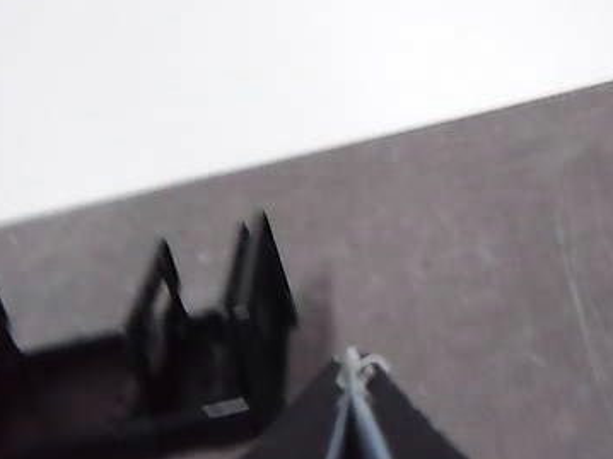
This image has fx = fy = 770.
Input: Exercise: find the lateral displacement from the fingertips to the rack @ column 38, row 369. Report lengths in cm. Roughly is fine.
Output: left 21
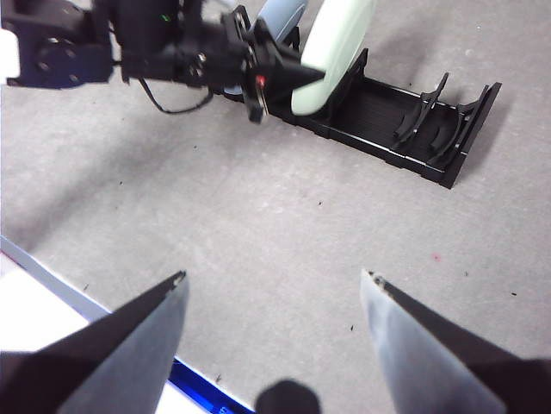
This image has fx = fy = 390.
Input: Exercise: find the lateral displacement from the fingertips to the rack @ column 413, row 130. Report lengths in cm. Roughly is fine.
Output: right 17
